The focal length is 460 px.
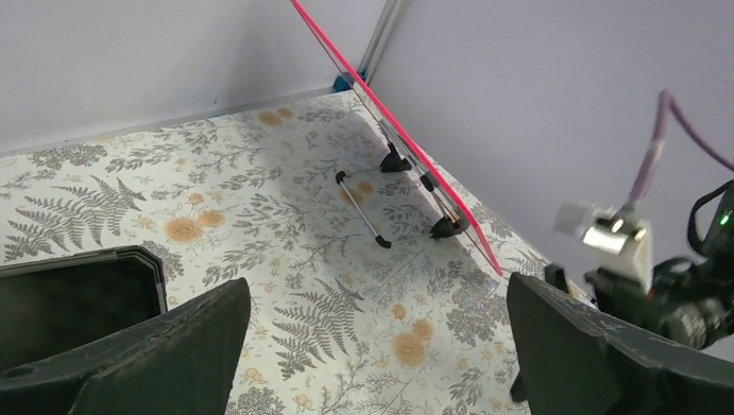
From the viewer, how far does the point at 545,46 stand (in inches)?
30.37

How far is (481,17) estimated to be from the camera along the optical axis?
824 mm

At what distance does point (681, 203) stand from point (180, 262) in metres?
0.75

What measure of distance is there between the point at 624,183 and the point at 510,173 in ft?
0.67

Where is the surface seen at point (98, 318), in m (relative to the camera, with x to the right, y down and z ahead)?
(-0.176, 0.073, 0.300)

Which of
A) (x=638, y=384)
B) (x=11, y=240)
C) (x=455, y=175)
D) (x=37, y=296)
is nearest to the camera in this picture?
(x=638, y=384)

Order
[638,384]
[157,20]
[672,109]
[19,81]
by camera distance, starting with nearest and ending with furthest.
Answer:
[638,384]
[19,81]
[157,20]
[672,109]

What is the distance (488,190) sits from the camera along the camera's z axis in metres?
0.92

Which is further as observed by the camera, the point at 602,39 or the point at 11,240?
the point at 602,39

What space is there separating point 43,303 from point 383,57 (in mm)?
826

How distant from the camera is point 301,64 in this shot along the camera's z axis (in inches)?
33.58

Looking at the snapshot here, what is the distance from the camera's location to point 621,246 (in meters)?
0.31

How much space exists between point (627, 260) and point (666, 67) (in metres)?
0.51

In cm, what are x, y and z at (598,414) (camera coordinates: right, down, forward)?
(4.4, 3.9, 8.3)

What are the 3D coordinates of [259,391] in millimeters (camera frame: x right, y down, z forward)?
(-110, 188, 462)

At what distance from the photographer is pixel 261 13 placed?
0.70 metres

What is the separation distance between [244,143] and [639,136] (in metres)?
0.63

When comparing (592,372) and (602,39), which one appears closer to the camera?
(592,372)

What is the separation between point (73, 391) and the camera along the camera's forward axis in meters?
0.07

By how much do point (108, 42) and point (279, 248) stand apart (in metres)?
0.32

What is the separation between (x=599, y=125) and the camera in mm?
757

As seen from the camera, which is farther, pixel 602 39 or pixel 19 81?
pixel 602 39

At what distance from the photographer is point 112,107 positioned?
0.63m
